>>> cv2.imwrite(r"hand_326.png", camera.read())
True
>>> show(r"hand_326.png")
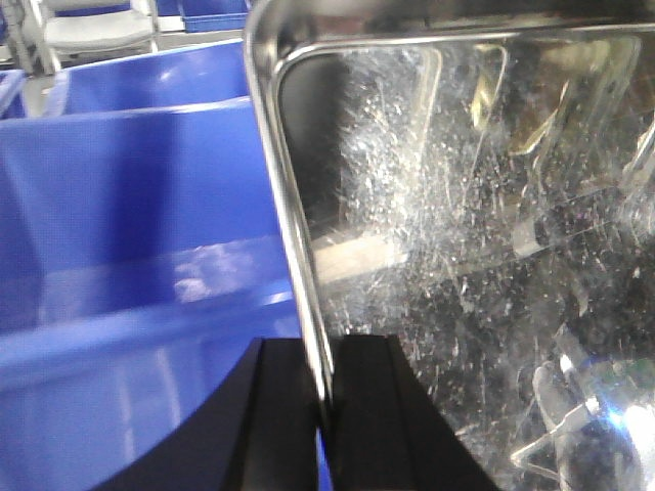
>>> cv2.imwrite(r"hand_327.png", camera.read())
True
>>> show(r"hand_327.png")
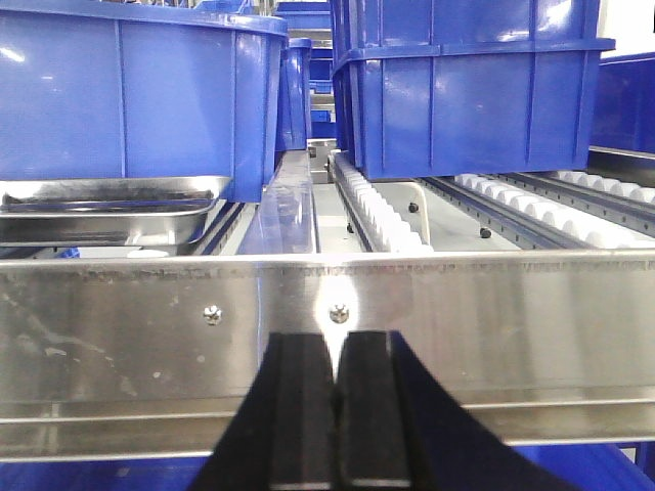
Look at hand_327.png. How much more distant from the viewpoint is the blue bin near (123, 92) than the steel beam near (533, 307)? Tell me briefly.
Close to 0.213 m.
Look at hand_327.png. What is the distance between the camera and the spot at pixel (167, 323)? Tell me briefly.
Somewhere near 0.230 m.
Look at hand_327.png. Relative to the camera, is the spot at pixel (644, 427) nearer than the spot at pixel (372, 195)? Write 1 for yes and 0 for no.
1
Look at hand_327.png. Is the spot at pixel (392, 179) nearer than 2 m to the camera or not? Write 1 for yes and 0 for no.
1
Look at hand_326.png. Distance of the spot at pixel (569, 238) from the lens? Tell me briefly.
Maybe 0.209 m.
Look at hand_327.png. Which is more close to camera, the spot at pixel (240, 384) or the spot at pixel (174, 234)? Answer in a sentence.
It looks like the spot at pixel (240, 384) is nearer.
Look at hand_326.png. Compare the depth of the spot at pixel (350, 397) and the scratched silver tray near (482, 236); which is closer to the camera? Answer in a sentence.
I'd say the spot at pixel (350, 397).
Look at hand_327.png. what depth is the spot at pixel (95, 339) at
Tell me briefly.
Around 0.230 m.
